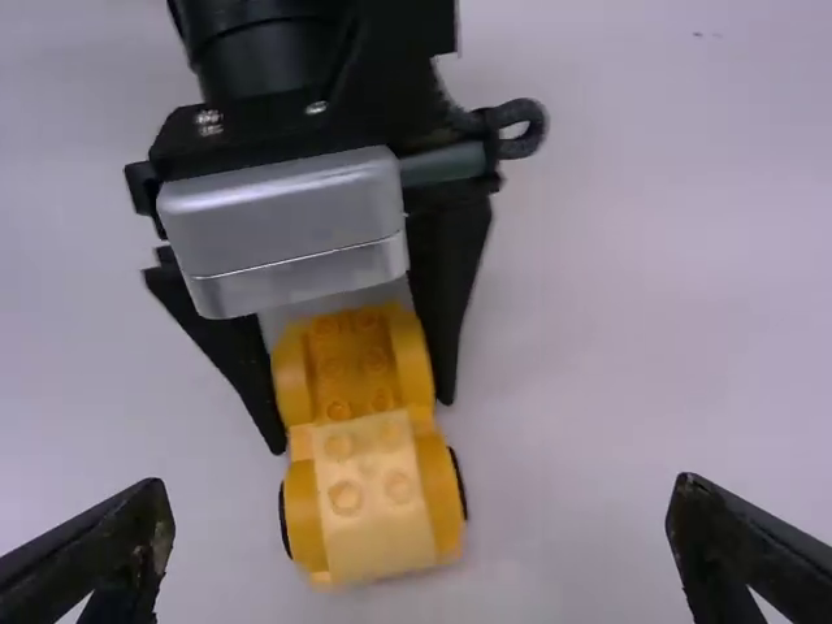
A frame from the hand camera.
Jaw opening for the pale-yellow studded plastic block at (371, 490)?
48 mm
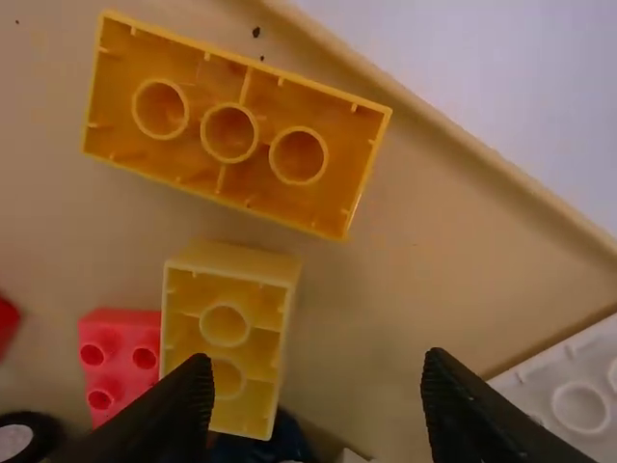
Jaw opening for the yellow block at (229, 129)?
31 mm
